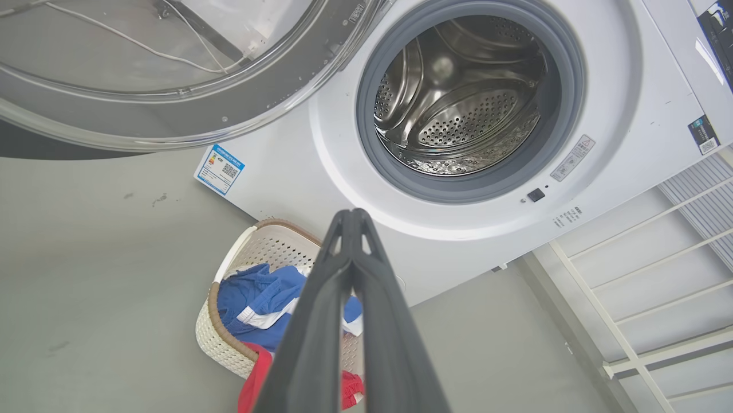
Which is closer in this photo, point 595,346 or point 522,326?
point 522,326

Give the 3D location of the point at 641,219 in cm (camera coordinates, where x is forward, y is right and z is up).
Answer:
(152.1, 157.7, -11.7)

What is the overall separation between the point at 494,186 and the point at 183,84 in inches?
19.22

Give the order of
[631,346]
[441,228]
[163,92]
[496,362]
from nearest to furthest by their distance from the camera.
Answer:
[163,92] < [441,228] < [496,362] < [631,346]

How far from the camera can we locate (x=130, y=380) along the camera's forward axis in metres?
0.377

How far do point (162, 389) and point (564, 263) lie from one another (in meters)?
2.101

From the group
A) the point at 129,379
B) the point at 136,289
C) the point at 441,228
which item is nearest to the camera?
the point at 129,379

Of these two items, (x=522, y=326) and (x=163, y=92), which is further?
(x=522, y=326)

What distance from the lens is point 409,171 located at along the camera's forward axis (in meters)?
0.542

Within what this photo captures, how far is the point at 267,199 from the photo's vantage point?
593mm

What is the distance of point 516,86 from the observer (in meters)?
0.745

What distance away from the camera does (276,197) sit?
0.584 m

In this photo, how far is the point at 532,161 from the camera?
471 mm

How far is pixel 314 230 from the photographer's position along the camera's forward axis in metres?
0.620

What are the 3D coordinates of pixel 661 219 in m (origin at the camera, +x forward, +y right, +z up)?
(1.458, 1.642, -0.110)

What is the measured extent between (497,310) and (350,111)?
113.4 cm

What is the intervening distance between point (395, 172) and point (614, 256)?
1847mm

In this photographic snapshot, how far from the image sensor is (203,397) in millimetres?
416

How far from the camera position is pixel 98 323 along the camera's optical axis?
38.7 cm

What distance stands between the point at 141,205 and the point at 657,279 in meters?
2.312

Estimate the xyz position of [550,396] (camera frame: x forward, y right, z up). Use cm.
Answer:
(106.8, 74.3, -78.3)

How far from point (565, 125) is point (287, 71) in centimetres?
41.6

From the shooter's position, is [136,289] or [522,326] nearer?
[136,289]
